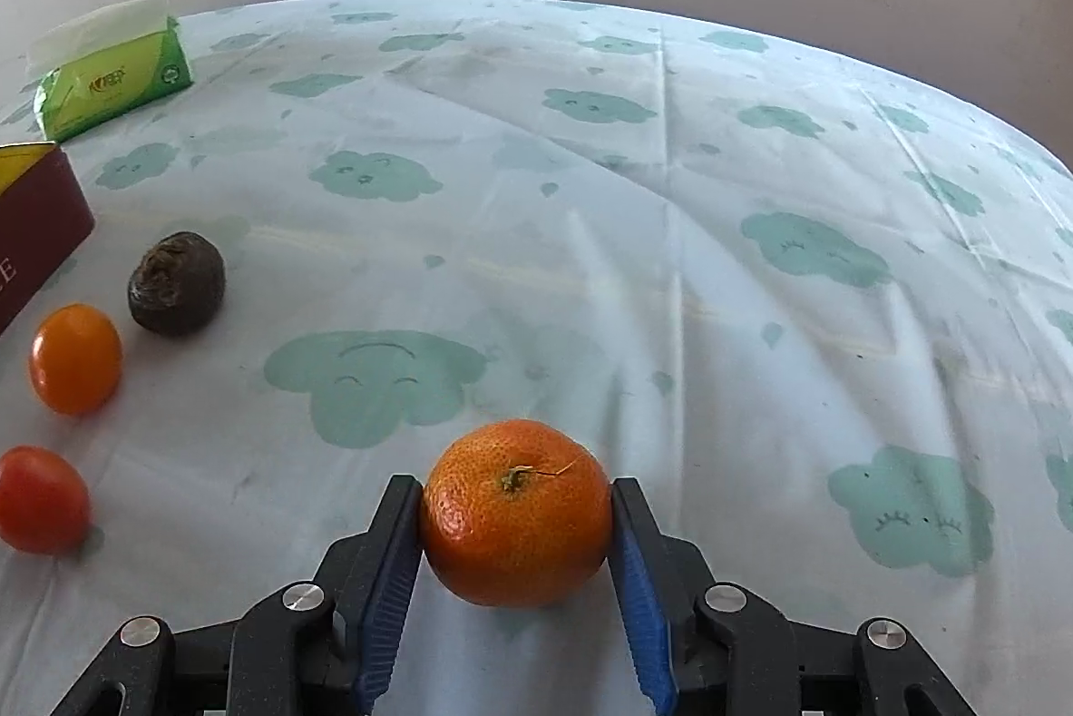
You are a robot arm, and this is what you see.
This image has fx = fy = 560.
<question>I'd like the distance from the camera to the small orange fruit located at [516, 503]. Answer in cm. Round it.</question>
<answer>10 cm</answer>
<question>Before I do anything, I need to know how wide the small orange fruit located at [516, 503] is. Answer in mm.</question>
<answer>37 mm</answer>
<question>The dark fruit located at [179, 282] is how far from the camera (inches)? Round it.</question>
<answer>7 in</answer>
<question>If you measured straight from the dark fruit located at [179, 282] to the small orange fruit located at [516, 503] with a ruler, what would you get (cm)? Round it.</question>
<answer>14 cm</answer>
